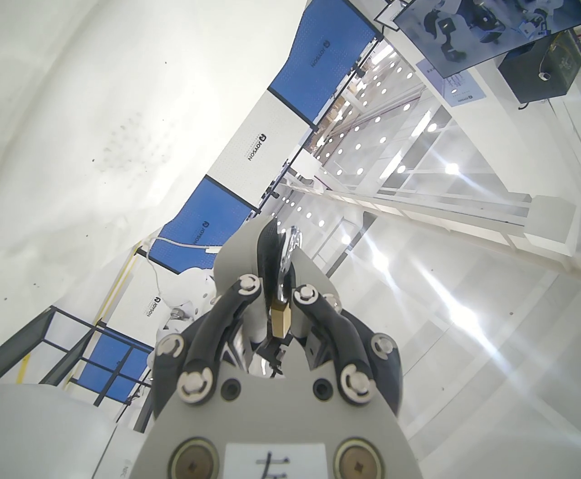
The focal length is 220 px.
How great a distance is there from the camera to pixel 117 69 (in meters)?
0.123

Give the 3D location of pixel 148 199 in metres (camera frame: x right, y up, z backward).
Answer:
(-0.211, 0.063, -0.336)

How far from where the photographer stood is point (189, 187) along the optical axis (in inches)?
22.35

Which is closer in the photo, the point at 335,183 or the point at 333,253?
the point at 333,253

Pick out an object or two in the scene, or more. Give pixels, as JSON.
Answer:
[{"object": "silver shackle", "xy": [286, 259]}]

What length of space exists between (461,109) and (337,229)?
5.576m

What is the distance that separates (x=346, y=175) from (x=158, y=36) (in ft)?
31.212

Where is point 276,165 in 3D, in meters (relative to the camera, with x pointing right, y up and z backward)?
(-0.087, 1.030, -3.029)

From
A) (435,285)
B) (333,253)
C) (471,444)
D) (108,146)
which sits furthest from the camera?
(333,253)

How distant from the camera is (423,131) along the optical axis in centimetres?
659.5

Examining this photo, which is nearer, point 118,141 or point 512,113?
point 118,141

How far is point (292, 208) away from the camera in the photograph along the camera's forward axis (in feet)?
33.878

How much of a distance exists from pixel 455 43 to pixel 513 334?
540.4cm

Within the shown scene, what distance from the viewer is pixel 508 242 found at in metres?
4.470

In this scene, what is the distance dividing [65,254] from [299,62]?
337.6cm

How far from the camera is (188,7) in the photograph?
13.8 cm

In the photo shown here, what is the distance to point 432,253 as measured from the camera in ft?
18.884

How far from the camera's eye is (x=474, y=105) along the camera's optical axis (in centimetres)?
269.9
